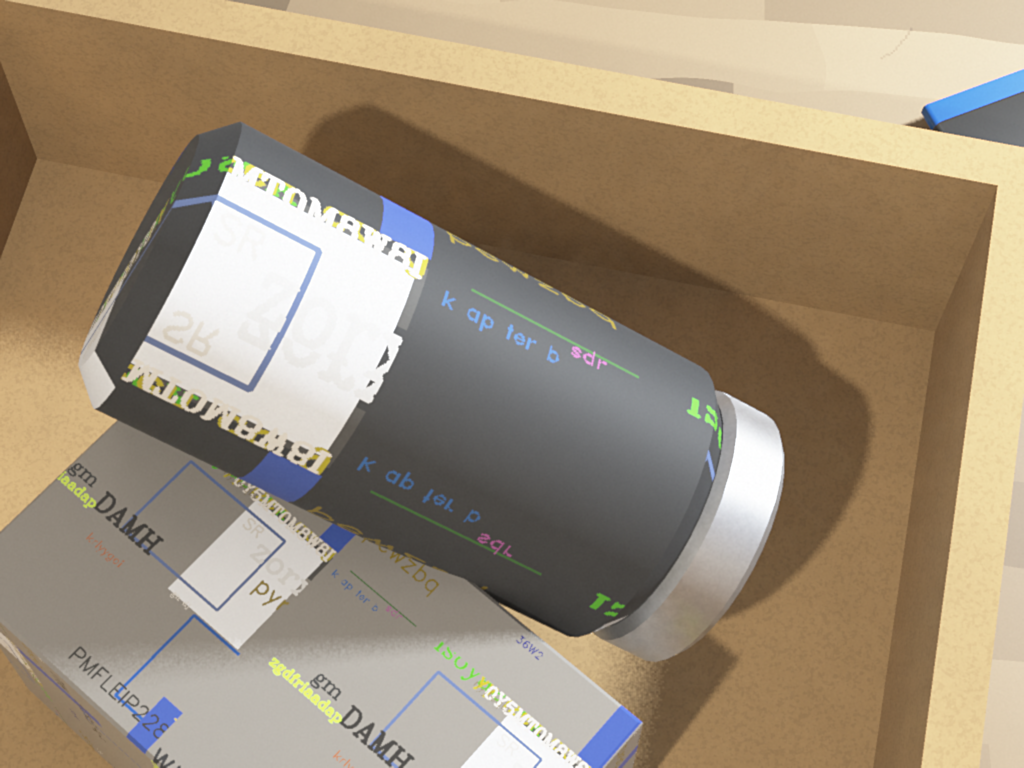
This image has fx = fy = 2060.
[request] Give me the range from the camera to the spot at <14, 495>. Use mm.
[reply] Approx. 501 mm.
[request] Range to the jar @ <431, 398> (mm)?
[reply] Approx. 385 mm.
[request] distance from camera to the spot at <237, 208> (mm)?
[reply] Approx. 376 mm.
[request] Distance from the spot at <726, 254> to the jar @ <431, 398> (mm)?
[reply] Approx. 147 mm.
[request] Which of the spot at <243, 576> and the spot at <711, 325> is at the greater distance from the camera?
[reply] The spot at <711, 325>.
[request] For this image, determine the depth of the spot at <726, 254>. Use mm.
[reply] Approx. 510 mm.
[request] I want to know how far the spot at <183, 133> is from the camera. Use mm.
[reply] Approx. 514 mm.
